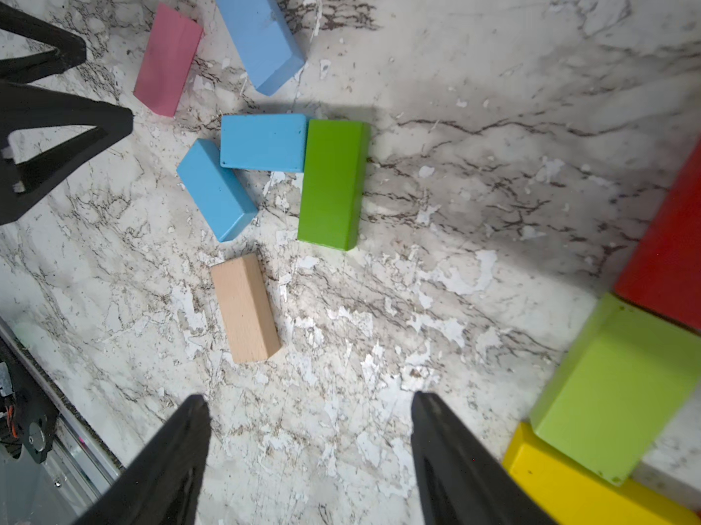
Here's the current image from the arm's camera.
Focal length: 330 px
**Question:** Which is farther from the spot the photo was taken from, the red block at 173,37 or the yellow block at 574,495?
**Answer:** the red block

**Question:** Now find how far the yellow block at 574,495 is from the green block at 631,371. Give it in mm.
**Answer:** 53 mm

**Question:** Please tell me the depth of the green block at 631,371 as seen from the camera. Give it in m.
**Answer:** 0.120 m

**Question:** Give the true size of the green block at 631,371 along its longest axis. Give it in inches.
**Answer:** 2.4 in

